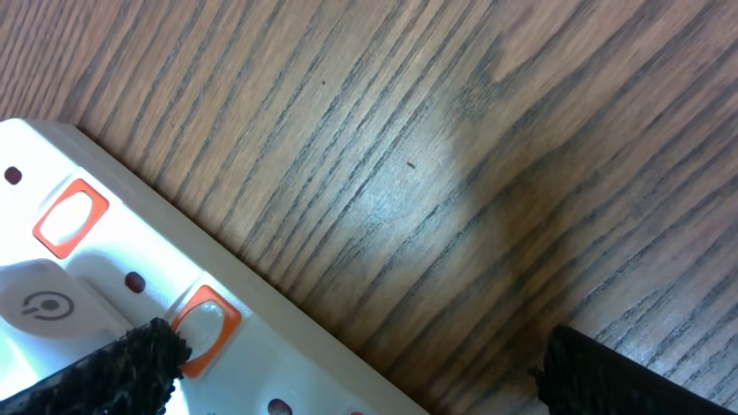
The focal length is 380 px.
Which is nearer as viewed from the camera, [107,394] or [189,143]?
[107,394]

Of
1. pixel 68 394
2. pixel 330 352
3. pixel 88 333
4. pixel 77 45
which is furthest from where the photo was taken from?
pixel 77 45

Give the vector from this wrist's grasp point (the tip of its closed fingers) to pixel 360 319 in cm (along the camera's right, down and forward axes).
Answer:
(-0.1, 0.0, 1.9)

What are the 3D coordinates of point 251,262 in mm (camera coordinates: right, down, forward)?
(-37, 18, 122)

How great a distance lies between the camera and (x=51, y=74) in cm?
14.0

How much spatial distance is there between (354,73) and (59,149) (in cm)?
9.6

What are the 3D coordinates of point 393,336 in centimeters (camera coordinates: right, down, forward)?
(0.8, 3.9, 11.2)

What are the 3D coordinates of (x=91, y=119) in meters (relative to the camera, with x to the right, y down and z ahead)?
(-0.101, -0.032, 0.136)

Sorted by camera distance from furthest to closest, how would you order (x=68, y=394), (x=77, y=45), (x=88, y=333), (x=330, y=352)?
(x=77, y=45) > (x=330, y=352) > (x=88, y=333) > (x=68, y=394)

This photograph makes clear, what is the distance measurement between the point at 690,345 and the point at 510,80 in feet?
0.27

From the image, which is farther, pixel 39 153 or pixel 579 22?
pixel 39 153

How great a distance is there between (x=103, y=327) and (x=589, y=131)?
129 mm

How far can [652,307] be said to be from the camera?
9.4cm

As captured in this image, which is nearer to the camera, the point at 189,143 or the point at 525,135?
the point at 525,135

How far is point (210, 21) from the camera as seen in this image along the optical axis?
4.76 inches

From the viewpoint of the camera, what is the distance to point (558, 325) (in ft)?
0.30

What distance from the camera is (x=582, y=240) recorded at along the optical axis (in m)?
0.10

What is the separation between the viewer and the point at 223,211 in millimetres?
124

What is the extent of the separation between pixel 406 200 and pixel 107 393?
0.264 ft

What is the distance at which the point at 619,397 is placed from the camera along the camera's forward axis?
0.07 m

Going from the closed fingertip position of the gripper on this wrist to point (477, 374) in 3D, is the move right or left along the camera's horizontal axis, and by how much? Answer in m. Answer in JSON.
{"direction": "right", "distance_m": 0.032}

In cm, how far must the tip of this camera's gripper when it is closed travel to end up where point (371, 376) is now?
2.0

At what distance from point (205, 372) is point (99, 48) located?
0.12 m

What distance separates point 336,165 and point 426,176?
0.03 m

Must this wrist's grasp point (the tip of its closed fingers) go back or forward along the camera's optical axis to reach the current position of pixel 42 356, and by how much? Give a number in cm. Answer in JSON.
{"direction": "back", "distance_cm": 1.9}

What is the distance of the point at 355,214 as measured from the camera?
112 mm

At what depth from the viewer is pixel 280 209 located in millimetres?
119
